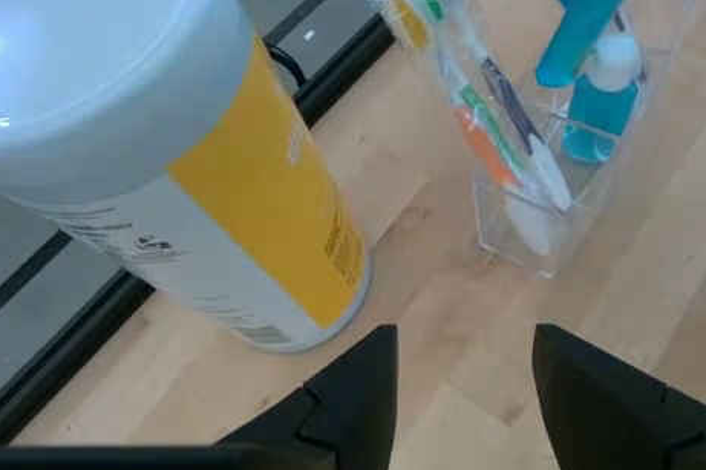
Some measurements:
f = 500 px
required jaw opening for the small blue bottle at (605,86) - 3.5cm
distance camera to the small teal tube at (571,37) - 24.0cm
